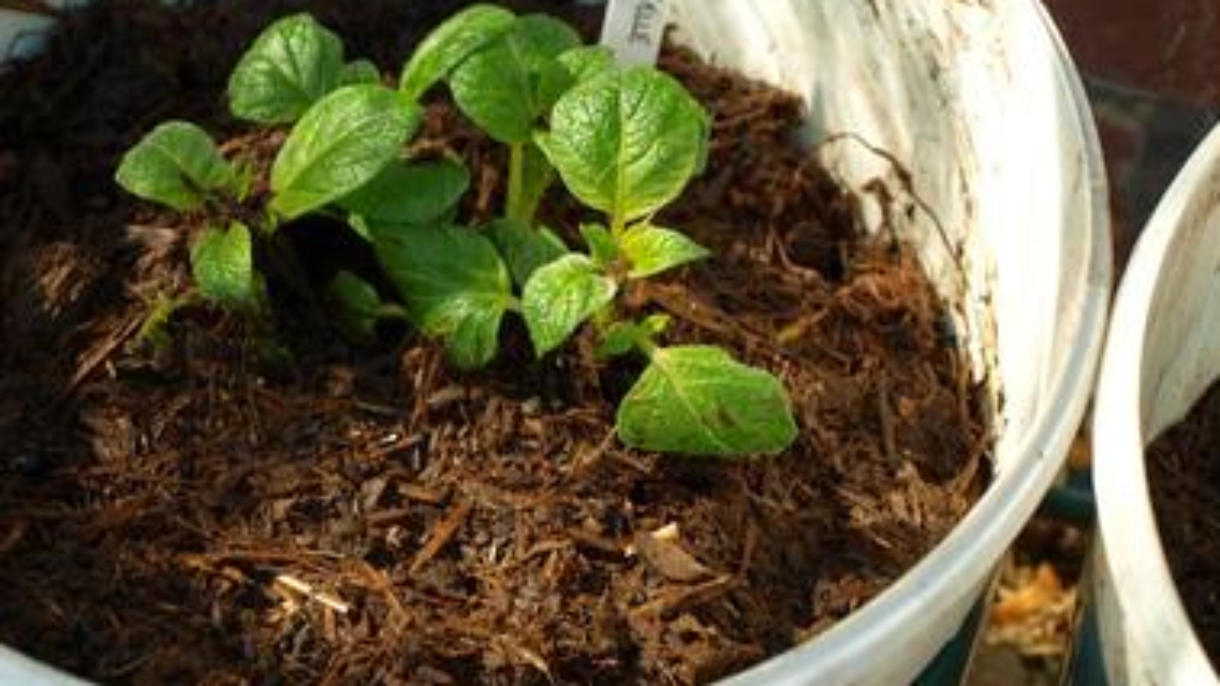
What's the distance from my viewpoint to the green foliage cluster at [452, 256]? 656 mm.
